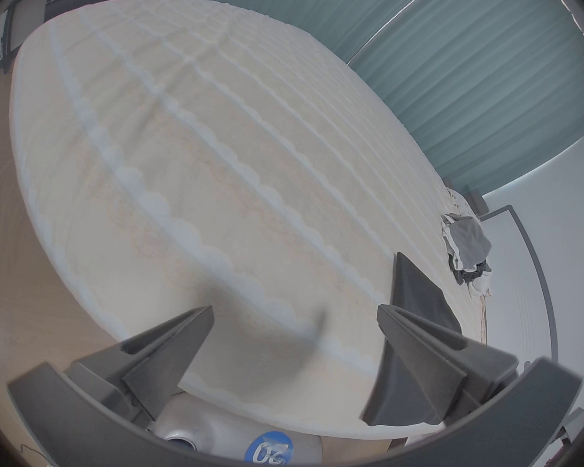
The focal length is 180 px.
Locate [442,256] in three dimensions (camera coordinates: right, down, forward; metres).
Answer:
(0.423, 0.072, 0.407)

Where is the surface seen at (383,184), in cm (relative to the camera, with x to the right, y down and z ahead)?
(17.3, -9.1, 30.8)

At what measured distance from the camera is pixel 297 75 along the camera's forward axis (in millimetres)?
297

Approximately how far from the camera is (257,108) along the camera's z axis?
189 mm

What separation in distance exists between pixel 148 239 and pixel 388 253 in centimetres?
27.0

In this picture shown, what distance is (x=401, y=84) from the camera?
0.965 meters

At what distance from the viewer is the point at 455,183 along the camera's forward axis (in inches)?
50.22

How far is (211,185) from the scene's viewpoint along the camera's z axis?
0.421ft

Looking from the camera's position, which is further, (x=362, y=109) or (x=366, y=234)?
(x=362, y=109)

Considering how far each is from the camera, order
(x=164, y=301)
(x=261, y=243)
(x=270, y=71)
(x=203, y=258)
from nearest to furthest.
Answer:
(x=164, y=301) < (x=203, y=258) < (x=261, y=243) < (x=270, y=71)

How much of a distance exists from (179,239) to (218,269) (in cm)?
3.2

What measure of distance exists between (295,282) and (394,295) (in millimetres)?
151

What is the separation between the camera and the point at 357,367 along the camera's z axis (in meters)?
0.143

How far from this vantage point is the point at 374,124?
455 millimetres

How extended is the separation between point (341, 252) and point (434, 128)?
1.673m

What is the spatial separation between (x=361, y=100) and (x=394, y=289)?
2.059 ft

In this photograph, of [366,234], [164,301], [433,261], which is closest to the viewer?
[164,301]

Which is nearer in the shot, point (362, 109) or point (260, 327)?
point (260, 327)

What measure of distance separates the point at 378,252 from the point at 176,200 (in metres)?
0.232

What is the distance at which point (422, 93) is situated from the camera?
3.059 ft

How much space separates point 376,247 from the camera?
0.223 m

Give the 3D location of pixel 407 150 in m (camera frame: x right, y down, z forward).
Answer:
(0.485, -0.339, 0.616)

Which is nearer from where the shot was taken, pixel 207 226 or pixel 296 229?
pixel 207 226
